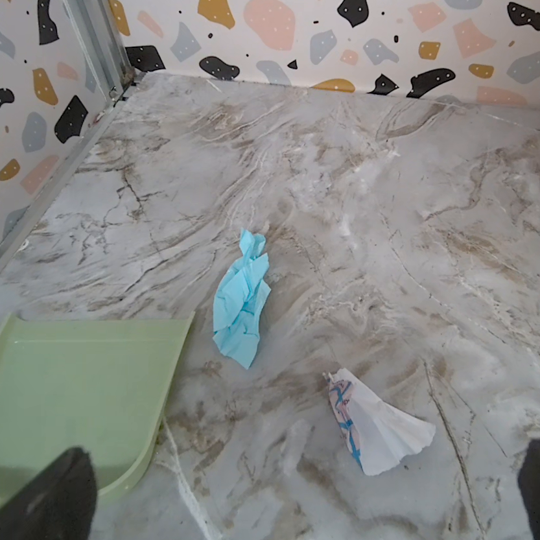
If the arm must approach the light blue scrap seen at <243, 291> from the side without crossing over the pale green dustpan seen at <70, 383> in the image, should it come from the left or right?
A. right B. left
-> A
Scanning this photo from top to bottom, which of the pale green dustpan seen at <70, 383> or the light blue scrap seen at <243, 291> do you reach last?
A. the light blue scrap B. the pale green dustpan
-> B
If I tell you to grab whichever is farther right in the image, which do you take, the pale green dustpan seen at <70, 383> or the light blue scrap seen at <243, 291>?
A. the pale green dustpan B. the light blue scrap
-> B
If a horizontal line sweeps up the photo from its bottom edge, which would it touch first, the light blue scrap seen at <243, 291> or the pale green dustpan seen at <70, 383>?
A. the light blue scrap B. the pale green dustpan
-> B
